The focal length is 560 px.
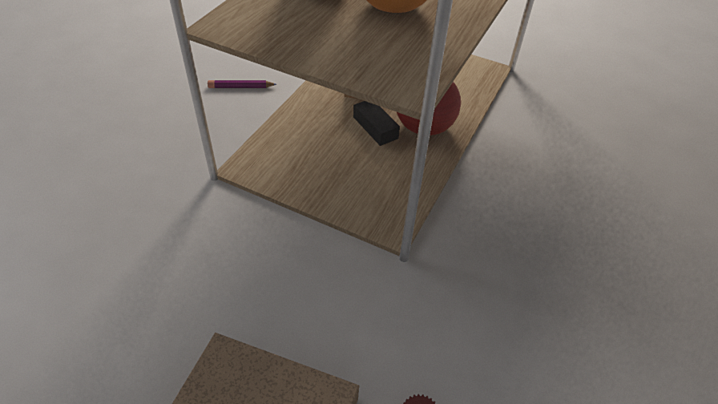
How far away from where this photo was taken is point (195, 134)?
0.693 metres

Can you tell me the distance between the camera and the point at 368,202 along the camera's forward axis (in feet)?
2.032

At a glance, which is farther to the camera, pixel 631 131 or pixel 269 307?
pixel 631 131

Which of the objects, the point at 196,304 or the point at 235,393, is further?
the point at 196,304

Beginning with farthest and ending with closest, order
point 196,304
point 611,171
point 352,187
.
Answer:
point 611,171 > point 352,187 > point 196,304

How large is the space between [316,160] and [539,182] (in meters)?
0.264

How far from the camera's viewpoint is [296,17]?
0.529m

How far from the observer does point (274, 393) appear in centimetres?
44.7

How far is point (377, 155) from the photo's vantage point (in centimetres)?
67.1

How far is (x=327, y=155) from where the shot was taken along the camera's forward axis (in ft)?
2.190

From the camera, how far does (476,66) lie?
0.801 metres

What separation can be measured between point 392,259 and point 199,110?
247 mm

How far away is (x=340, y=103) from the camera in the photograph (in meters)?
0.735

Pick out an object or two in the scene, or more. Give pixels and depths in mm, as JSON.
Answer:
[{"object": "pencil", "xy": [240, 84], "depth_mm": 751}, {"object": "block", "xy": [376, 123], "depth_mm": 679}]

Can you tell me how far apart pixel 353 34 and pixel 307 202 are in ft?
0.631

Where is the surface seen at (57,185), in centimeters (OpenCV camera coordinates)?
(-33.8, -1.8, 62.8)

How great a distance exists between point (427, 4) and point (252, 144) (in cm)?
26.2

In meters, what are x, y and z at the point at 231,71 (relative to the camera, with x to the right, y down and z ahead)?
(-0.178, -0.182, 0.783)
